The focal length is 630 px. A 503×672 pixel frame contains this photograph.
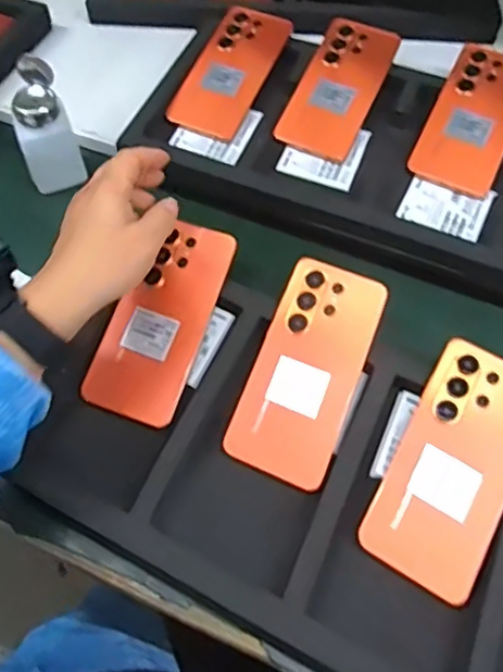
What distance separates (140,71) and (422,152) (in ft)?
1.033

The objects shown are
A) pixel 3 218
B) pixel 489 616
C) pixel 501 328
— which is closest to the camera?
pixel 489 616

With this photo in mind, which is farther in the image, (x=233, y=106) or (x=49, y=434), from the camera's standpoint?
(x=233, y=106)

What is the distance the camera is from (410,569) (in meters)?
0.455

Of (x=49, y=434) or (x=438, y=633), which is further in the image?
(x=49, y=434)

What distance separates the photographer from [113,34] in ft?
2.233

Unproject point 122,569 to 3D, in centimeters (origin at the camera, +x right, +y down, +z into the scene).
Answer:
(-9.1, 15.8, 46.9)

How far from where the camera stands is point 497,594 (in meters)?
0.443

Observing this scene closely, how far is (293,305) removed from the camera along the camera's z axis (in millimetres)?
515

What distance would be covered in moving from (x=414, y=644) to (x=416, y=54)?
21.46 inches

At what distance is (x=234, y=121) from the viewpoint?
0.614 meters

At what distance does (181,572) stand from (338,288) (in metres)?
0.236

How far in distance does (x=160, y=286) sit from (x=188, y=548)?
199mm

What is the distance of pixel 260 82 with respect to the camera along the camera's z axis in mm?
620

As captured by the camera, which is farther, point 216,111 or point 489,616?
point 216,111

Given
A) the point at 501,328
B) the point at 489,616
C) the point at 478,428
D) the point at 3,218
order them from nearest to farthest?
the point at 489,616, the point at 478,428, the point at 501,328, the point at 3,218

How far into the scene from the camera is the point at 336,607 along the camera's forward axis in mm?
443

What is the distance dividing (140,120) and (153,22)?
0.183m

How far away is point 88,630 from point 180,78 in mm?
521

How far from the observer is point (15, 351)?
0.393 m

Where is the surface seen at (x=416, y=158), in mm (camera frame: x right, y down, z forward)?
(156, -170, 586)

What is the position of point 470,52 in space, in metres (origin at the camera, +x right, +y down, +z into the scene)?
(0.220, -0.284, 0.607)

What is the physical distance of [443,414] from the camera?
1.596 feet
